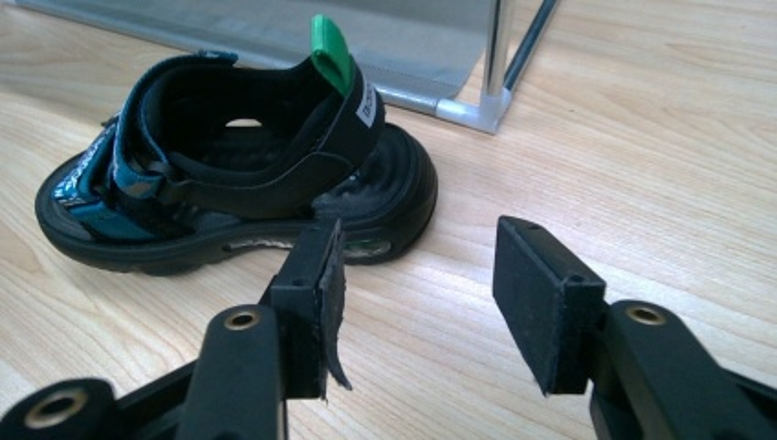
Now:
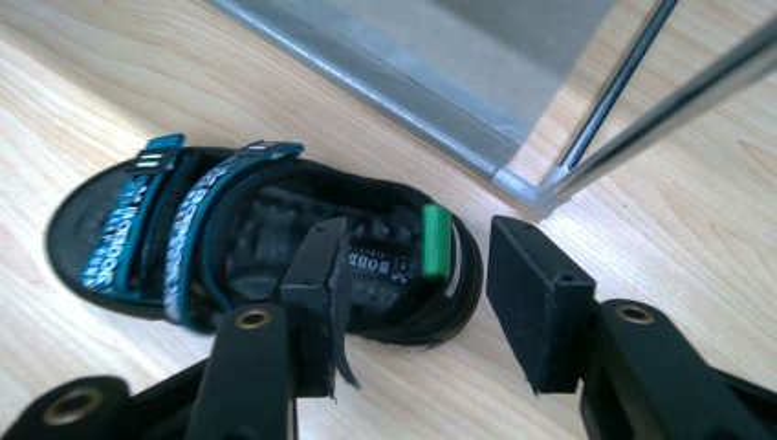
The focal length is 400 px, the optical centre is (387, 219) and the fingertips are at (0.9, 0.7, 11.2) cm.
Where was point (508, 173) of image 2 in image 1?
[448, 101]
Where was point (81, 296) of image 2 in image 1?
[59, 251]
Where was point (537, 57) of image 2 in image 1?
[464, 27]
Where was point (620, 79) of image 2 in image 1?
[537, 21]
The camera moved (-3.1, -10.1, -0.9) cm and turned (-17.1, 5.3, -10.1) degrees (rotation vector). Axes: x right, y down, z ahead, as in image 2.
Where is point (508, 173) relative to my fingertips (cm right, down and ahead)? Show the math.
In image 1: (448, 101)
Lens distortion: small
Corrected for the turn = (448, 101) rotated by (17.1, -5.3, 10.1) degrees = (450, -31)
Disparity in y = -31 − 173 = -204 px
Pixels from centre = -31 − 219 = -250 px
Depth = (focal length × move down − pixels from centre × move ahead) ÷ disparity = (400 × (-10.1) − (-250) × (-0.9)) ÷ (-204) = (-4040 − 225) ÷ (-204) = -4265 ÷ (-204) = 20.9 cm
Right of the camera = (x − centre x) × depth ÷ focal length = (508 − 387) × 20.9 ÷ 400 = 6.3 cm
Down from the camera = (y − centre y) × depth ÷ focal length = (173 − 219) × 20.9 ÷ 400 = -2.4 cm
Offset = (right, down, depth) − fingertips = (6.3, -2.4, 20.9) − (0.9, 0.7, 11.2) = (5.4, -3.1, 9.7) cm
Between the fingers? no
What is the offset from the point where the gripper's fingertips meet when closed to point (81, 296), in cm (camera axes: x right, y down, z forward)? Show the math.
In image 1: (59, 251)
Lens distortion: small
Corrected for the turn = (59, 251) rotated by (17.1, -5.3, 10.1) degrees = (-15, 57)
Disparity in y = 57 − 296 = -239 px
Pixels from centre = 57 − 219 = -162 px
Depth = (focal length × move down − pixels from centre × move ahead) ÷ disparity = (400 × (-10.1) − (-162) × (-0.9)) ÷ (-239) = (-4040 − 145.8) ÷ (-239) = -4185.8 ÷ (-239) = 17.5 cm
Right of the camera ≈ -13.6 cm
Down from the camera ≈ 3.4 cm
Offset = (right, down, depth) − fingertips = (-13.6, 3.4, 17.5) − (0.9, 0.7, 11.2) = (-14.5, 2.7, 6.3) cm
Between the fingers? no
